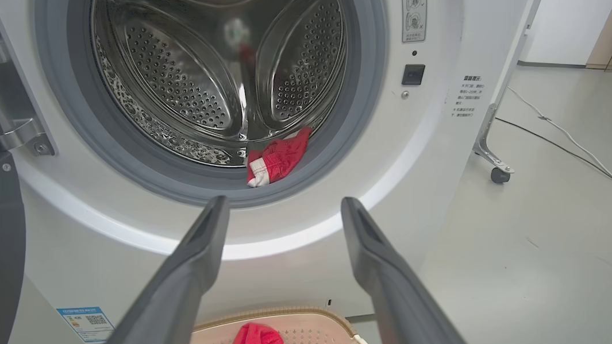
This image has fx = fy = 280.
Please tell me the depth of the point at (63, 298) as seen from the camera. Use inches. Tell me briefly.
14.5 in from the camera.
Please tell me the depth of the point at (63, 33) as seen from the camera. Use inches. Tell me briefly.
9.0 in from the camera.
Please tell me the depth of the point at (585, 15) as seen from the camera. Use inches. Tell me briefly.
95.6 in from the camera.
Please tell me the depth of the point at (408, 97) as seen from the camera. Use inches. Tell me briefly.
12.0 in from the camera.
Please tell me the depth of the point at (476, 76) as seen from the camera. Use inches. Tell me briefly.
11.4 in from the camera.
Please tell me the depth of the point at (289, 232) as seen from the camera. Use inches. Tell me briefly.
15.8 in from the camera.
